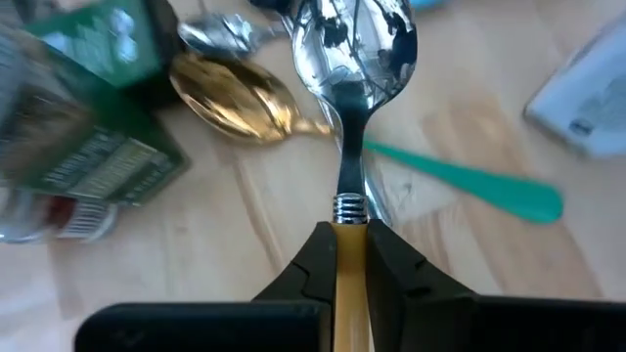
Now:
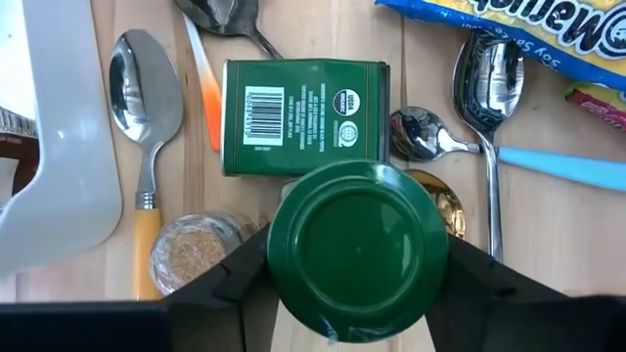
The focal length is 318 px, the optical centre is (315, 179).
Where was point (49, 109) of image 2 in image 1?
out of view
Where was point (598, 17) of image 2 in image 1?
out of view
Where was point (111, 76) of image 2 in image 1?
out of view
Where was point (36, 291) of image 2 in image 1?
out of view
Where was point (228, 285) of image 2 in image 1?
on the gripper
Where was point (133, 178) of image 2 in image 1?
out of view
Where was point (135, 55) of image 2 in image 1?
out of view
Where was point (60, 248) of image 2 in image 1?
out of view
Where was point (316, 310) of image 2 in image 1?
moved
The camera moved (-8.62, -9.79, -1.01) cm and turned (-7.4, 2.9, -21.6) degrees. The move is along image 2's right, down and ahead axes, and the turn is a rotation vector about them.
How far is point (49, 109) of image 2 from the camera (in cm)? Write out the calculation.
In image 1: out of view, so can't triangulate
Depth ≈ 13.6 cm
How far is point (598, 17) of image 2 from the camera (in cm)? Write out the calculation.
In image 1: out of view, so can't triangulate
Depth ≈ 13.6 cm
